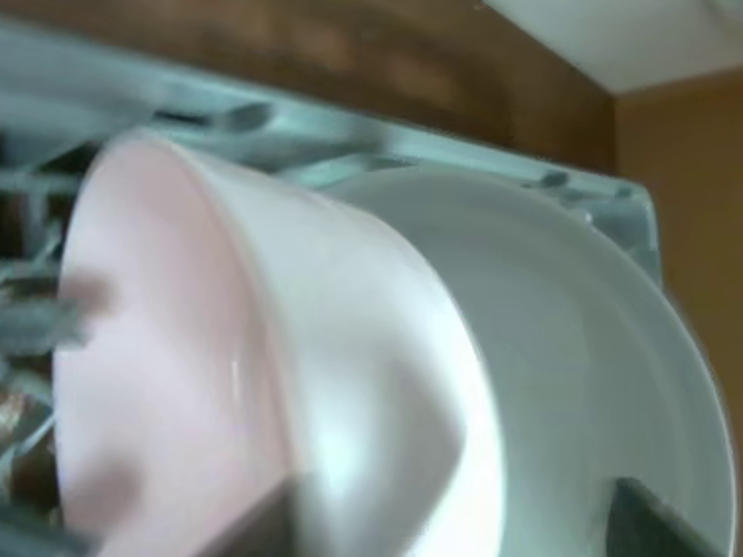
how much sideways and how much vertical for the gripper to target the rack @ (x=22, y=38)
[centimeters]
8.5 centimetres to the left and 6.1 centimetres up in the gripper's frame.

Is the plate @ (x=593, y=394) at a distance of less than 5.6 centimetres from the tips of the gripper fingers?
no

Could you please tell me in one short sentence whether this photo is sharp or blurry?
The photo is quite blurry.

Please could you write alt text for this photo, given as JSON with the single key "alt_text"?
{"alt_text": "Blurry close-up of pale, round dishes standing in a grey rack beside a brown surface."}

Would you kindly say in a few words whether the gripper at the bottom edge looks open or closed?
It looks open.

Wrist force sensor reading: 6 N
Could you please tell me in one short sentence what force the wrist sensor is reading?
The wrist force sensor reads 6 N.

